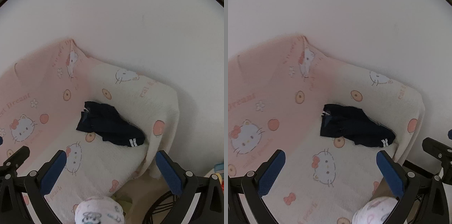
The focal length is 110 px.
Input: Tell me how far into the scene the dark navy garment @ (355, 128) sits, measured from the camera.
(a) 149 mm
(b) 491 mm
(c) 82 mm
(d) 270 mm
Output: (b) 491 mm
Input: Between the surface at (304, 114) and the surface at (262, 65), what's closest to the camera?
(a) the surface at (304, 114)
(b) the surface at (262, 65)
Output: (b) the surface at (262, 65)
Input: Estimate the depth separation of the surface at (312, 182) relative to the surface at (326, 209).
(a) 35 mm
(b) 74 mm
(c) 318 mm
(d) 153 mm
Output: (b) 74 mm
